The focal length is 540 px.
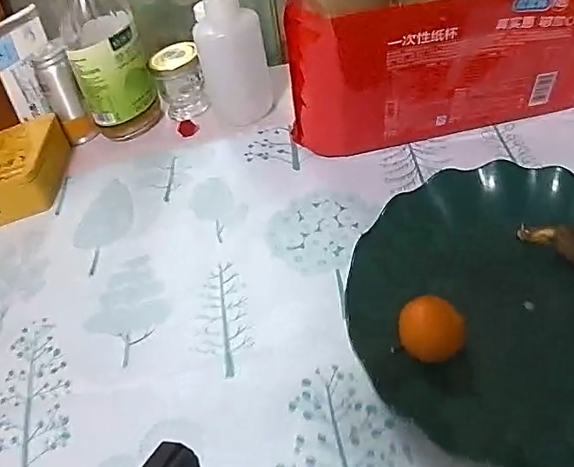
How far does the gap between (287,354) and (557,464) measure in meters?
0.181

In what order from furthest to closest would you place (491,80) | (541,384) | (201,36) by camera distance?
(201,36), (491,80), (541,384)

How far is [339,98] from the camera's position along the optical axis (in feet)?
1.322

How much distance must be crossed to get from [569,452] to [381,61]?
0.961 ft

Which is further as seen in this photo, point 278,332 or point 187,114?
point 187,114

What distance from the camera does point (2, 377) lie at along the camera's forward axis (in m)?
0.372

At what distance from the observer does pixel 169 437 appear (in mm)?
316

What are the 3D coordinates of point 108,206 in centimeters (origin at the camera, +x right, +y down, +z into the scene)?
(-16.7, -2.8, 47.7)

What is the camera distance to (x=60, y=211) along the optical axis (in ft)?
1.606

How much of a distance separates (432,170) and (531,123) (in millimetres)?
120

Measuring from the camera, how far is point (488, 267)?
348 millimetres

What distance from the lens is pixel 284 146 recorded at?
48.6cm

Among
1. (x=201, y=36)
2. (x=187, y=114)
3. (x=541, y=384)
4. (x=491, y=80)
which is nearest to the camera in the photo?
(x=541, y=384)

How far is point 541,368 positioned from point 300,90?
27.2 cm

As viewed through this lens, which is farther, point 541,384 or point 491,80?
point 491,80

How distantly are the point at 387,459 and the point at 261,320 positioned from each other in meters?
0.129

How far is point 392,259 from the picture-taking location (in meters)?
0.356

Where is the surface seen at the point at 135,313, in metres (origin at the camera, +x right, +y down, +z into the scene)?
(-0.115, 0.056, 0.388)

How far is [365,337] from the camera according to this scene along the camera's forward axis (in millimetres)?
311

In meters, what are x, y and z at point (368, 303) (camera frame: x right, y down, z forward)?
(0.051, 0.044, 0.330)

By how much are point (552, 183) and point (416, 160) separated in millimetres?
119

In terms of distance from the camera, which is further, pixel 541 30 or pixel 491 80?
pixel 491 80

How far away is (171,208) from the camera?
45.7 centimetres
